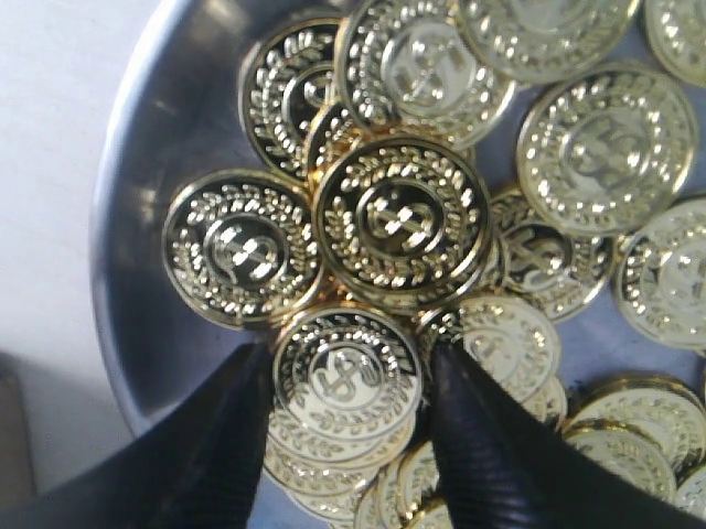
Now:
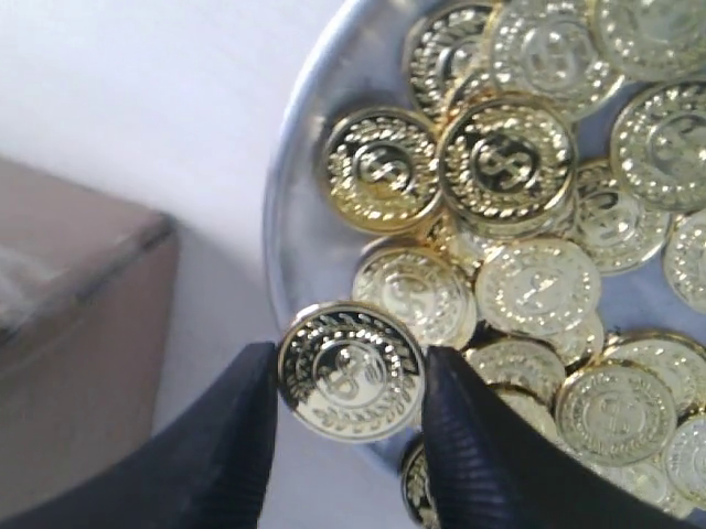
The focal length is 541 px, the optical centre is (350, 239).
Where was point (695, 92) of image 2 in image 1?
[606, 85]
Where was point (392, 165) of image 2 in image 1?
[255, 243]
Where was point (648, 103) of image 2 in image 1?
[552, 108]
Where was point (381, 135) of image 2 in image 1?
[231, 208]
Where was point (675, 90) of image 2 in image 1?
[582, 88]
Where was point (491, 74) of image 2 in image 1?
[351, 108]
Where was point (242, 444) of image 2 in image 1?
on the gripper
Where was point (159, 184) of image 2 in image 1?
out of view
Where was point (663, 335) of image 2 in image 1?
[635, 381]
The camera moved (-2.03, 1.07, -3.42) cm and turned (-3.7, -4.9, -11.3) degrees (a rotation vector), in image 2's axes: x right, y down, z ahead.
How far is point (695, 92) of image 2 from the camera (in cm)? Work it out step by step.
Same point in image 1: (606, 85)
Lens distortion: small
Corrected for the turn = (606, 85) rotated by (3.7, 4.9, 11.3) degrees = (701, 100)
Parallax in y = 100 - 92 = 8 px, too small to triangulate
Depth: about 13.2 cm
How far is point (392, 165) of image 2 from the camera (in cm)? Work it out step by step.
Same point in image 1: (255, 243)
Lens distortion: small
Corrected for the turn = (255, 243) rotated by (3.7, 4.9, 11.3) degrees = (306, 194)
Parallax in x = 306 - 392 = -86 px
Pixels from centre = 306 - 350 = -44 px
Depth = (focal length * move right - pixels from centre * move ahead) / parallax = (541 * (-2.03) - (-44) * (-3.42)) / (-86) = (-1098.23 - 150.48) / (-86) = -1248.71 / (-86) = 14.5 cm
